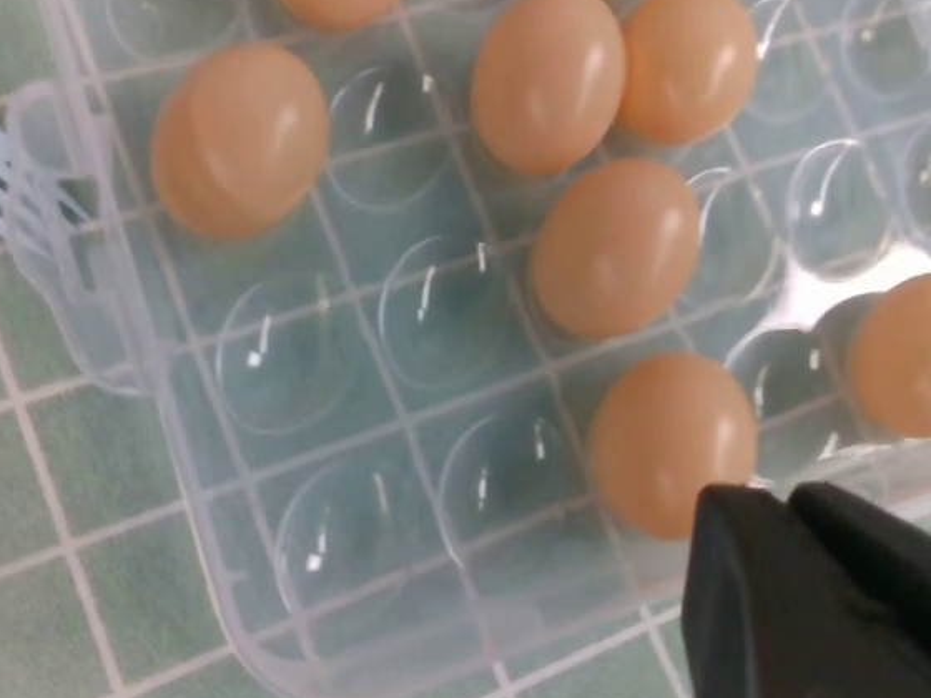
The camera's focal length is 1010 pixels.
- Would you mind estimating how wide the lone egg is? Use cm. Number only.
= 4.4
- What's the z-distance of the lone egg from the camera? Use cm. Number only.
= 26.2
